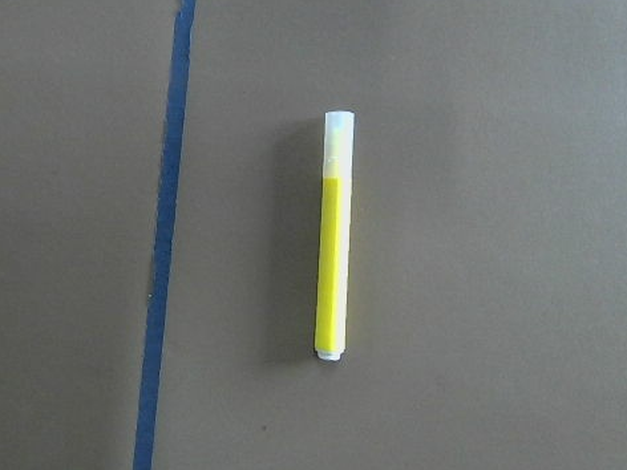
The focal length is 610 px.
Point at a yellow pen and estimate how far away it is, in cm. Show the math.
Position in the image: (332, 235)
Edge pixels: (328, 360), (340, 112)
Apparent size = sqrt((340 - 328)^2 + (360 - 112)^2) = 248 px
Real size ≈ 13.4 cm
Depth = focal length * real size / apparent size = 610 * 13.4 / 248 = 33.0 cm
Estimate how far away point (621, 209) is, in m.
0.347
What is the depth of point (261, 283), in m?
0.340
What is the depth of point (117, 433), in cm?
33.7
